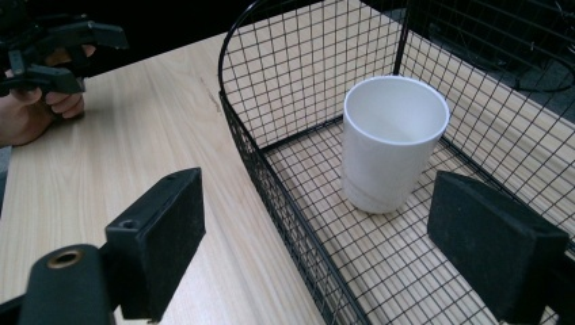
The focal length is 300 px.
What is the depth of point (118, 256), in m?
0.062
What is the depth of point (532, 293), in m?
0.062
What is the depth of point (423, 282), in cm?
23.4
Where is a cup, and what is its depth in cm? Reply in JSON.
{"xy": [392, 142], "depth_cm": 18.7}
